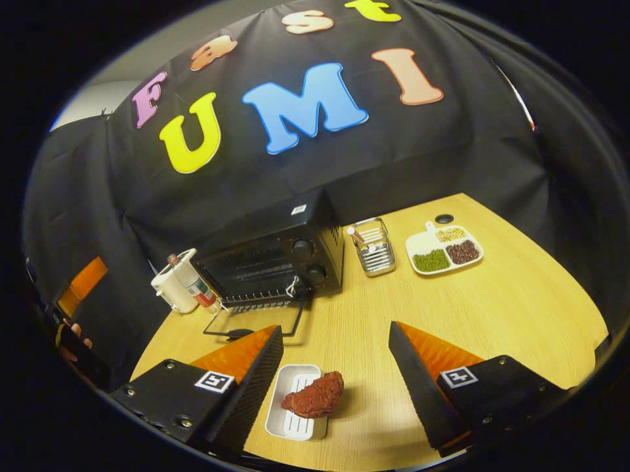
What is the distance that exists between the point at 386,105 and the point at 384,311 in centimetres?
61.3

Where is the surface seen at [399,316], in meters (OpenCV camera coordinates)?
(0.135, 0.148, 0.299)

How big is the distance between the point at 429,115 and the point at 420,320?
62.2 centimetres

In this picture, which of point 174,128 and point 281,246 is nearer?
point 281,246

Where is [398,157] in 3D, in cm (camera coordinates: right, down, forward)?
(24.3, -26.8, 55.6)

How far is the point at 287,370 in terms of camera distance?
25.9cm

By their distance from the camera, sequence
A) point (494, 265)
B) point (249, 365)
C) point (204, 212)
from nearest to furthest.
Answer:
point (249, 365), point (494, 265), point (204, 212)

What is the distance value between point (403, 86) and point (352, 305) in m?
0.693

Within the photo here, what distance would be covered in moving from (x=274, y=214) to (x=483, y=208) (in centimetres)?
56.6

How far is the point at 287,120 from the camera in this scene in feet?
1.848

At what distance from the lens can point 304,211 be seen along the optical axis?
427 mm

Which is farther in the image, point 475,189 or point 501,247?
point 475,189

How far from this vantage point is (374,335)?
286mm

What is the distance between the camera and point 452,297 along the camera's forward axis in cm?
27.6

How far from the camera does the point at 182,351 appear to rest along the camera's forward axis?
417mm

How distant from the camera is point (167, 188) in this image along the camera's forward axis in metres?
0.752

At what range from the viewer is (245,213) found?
752mm

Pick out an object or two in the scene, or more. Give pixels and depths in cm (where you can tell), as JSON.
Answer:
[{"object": "wire basket", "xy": [373, 250]}, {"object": "white toaster", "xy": [172, 288], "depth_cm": 54.7}, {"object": "small white tray", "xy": [281, 417]}, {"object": "black electric oven", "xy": [277, 259], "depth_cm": 54.5}]
